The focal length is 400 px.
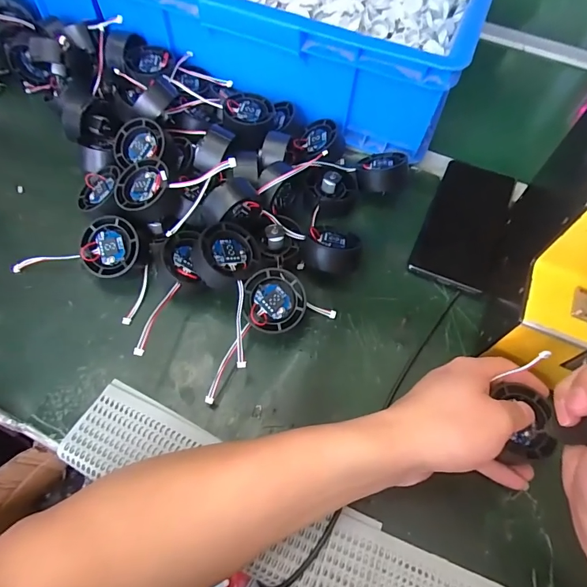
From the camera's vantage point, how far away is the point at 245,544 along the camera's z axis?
234 mm

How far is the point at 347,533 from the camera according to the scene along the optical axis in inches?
10.52

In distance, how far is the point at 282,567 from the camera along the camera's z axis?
0.852ft

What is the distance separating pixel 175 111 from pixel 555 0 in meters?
1.029

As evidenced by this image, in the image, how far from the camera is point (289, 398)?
1.026ft

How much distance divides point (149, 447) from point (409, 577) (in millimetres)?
197

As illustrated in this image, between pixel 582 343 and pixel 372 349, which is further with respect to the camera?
pixel 372 349

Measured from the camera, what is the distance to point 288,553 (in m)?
0.262

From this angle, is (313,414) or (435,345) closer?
(313,414)

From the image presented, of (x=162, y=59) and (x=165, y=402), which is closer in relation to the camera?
(x=165, y=402)

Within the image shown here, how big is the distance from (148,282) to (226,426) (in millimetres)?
151

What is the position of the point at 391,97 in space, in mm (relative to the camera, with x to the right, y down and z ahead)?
(100, -199, 404)

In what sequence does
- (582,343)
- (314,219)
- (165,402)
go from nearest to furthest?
1. (582,343)
2. (165,402)
3. (314,219)

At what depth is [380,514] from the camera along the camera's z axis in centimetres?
27.6

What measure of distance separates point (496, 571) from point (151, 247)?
0.363m

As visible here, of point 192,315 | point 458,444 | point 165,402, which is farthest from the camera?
point 192,315

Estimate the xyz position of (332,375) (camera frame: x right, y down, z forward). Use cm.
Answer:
(3.2, 6.6, 32.3)

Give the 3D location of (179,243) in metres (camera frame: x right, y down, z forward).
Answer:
(-0.099, -0.043, 0.345)

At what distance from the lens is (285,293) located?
1.087 feet

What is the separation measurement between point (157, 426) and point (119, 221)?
0.174m

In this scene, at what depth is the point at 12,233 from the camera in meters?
0.388

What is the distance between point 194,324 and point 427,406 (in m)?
0.201

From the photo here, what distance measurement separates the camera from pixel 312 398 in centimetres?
31.4
